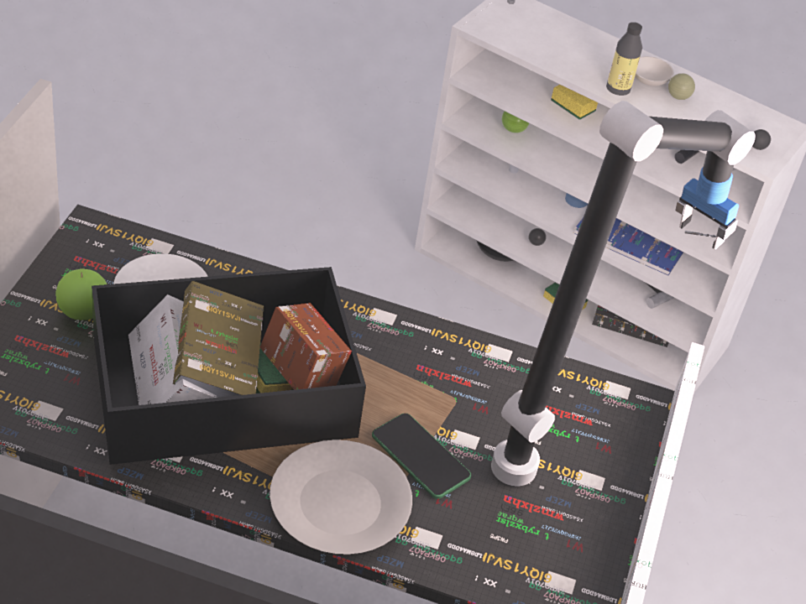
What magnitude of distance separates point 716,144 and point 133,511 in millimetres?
1565

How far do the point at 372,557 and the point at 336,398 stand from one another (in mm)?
244

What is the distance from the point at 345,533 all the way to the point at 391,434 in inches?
7.97

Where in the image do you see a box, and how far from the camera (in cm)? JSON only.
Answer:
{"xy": [305, 347], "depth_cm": 219.0}

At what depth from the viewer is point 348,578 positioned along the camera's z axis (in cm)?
297.0

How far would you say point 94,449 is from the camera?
7.190 feet

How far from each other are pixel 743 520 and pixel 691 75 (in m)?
0.980

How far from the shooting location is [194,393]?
2.159 m

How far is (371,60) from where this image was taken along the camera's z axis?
4257 mm

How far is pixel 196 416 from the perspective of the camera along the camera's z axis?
214.3cm

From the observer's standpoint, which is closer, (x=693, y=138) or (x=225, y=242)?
(x=693, y=138)

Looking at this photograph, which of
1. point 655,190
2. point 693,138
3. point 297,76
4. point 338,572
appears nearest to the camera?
point 693,138

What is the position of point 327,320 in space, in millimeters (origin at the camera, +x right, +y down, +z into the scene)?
(-123, 31, 2391)

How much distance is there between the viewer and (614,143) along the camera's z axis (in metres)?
1.844

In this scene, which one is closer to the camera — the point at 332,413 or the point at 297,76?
the point at 332,413

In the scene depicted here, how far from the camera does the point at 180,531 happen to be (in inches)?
118.23

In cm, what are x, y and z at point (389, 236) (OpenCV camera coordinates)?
(-3.3, -16.5, 372.2)

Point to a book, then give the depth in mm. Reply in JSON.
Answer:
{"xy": [218, 341], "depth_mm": 2206}

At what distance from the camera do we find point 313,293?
2383mm
